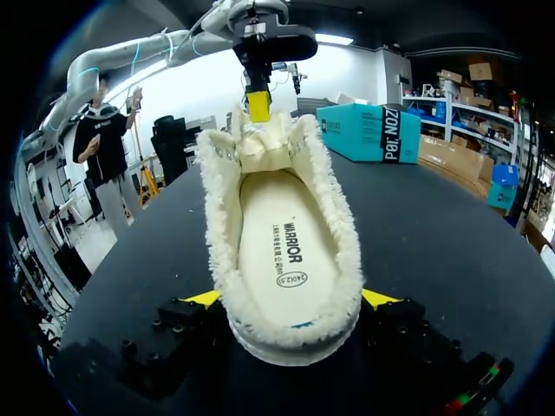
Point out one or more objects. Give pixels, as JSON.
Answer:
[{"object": "tongue", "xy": [262, 146]}]

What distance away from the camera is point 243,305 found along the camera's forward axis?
0.066 metres

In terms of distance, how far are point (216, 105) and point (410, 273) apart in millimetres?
3489

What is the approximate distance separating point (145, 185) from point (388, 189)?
11.627 ft

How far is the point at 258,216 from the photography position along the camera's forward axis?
0.123 metres

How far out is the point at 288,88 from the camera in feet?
7.806

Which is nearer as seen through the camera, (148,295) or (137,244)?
(148,295)

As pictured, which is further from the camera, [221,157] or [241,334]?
[221,157]

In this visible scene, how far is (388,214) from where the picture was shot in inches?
7.83

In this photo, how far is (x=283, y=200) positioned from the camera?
5.27 inches

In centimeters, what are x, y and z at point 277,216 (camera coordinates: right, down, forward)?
(-0.7, -0.3, 12.3)

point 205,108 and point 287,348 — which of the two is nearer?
point 287,348

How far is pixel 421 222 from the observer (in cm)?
18.1

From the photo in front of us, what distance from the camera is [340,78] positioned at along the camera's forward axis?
2.339 meters

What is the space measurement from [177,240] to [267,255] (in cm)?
13.8

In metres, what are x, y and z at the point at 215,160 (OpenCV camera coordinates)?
(-0.043, -0.035, 0.096)

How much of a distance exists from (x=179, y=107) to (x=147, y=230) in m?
3.547

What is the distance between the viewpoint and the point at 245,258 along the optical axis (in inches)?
3.83
